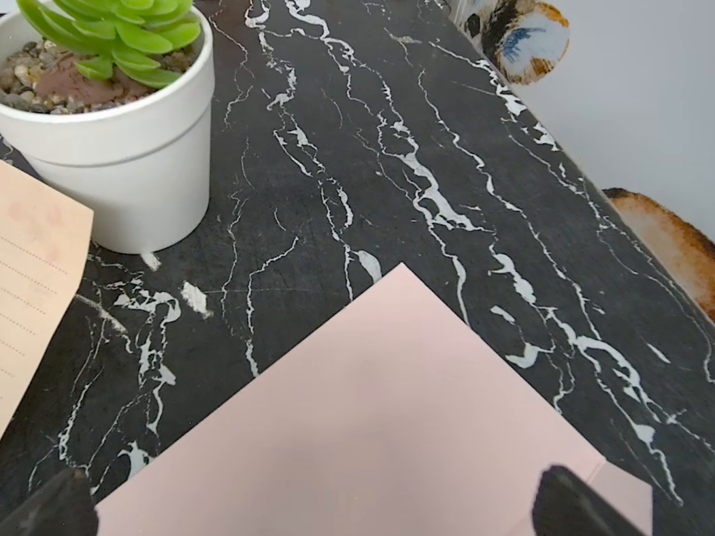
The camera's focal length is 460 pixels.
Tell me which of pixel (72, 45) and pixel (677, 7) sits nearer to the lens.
Pixel (72, 45).
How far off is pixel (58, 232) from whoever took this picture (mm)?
164 millimeters.
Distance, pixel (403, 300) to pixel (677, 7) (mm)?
239 millimeters.
